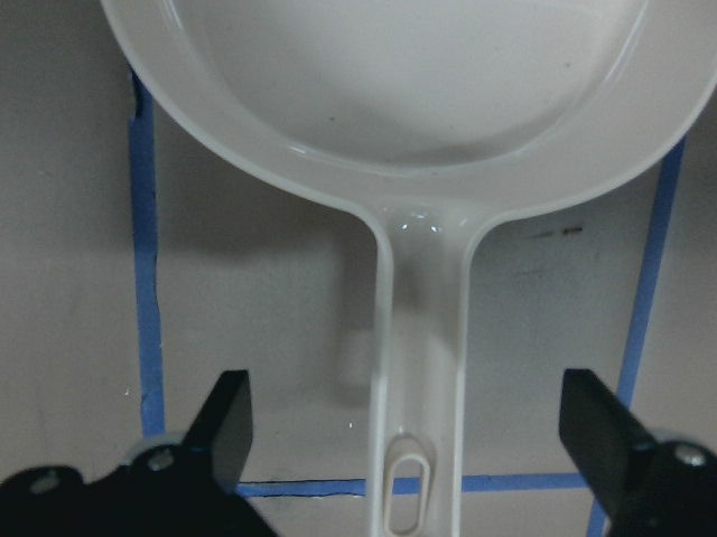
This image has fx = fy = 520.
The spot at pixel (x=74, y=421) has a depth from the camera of 24 centimeters.
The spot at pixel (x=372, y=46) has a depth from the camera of 22 centimeters.
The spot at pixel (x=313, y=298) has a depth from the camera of 24 centimeters.
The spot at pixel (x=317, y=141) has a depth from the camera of 22 centimeters.
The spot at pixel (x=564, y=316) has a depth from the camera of 26 centimeters.
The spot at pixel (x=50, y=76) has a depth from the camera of 20 centimeters.
